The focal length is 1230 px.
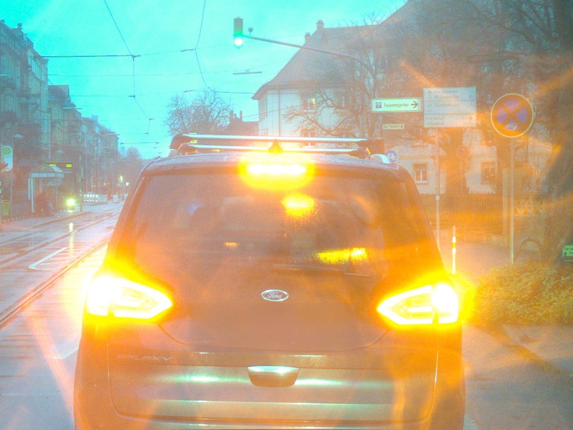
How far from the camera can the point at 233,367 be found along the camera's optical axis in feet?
16.8

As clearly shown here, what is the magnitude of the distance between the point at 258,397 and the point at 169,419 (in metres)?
0.39

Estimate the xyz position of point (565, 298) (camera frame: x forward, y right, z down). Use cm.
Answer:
(1446, 328, 97)

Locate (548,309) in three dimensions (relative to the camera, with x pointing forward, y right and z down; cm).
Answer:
(1446, 308, 110)

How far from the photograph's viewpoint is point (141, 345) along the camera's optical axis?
5.19 metres

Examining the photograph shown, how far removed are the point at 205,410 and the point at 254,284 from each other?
56cm

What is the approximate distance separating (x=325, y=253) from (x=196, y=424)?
2.92ft

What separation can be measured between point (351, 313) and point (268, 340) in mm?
367

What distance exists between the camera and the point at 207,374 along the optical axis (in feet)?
16.9

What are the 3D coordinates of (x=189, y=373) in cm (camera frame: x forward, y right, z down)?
(518, -41, 67)

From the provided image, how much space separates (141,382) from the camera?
514cm

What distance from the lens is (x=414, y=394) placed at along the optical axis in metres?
5.16

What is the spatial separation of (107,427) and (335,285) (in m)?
1.13

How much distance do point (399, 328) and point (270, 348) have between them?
1.83 feet

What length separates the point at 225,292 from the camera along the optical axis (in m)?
5.18

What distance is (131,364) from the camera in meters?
5.23

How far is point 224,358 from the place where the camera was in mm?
5106

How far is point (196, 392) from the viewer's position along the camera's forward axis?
509 centimetres
